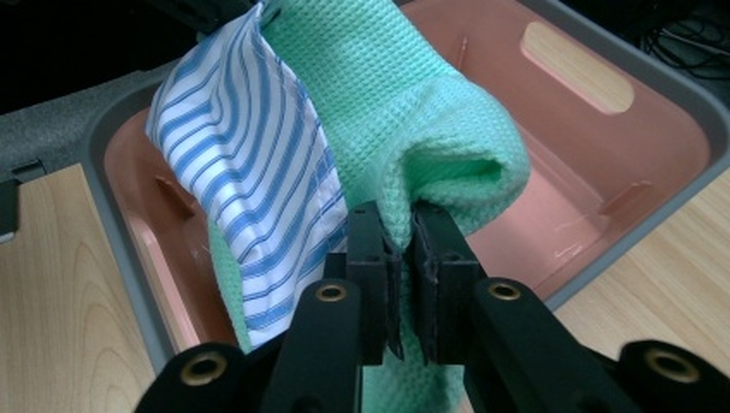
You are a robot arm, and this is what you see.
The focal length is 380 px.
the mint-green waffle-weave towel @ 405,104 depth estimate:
4.6 in
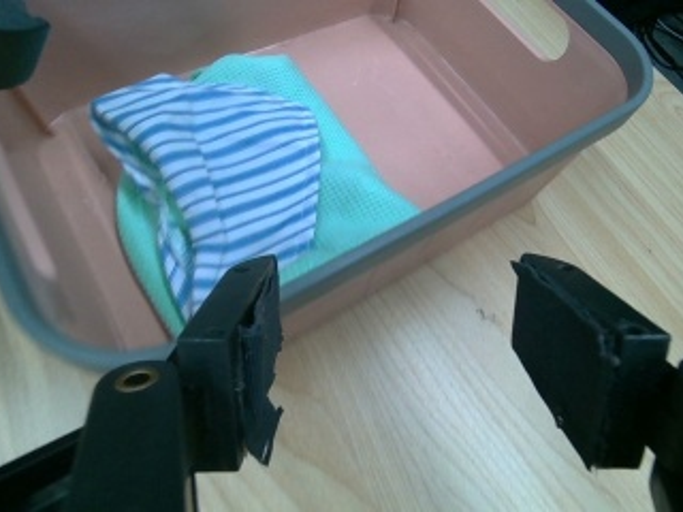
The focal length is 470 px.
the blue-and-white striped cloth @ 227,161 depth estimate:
8.9 in
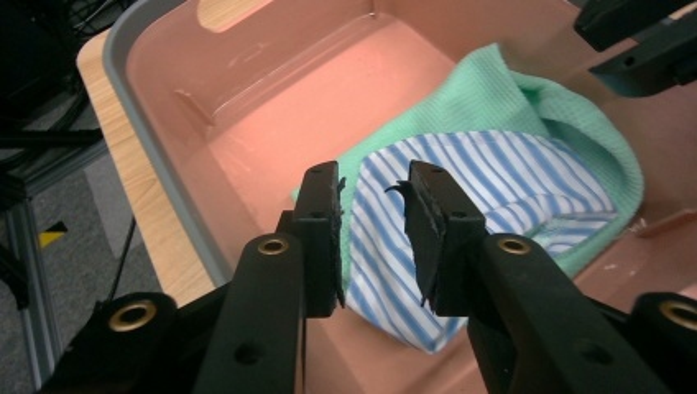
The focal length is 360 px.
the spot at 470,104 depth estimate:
8.1 in
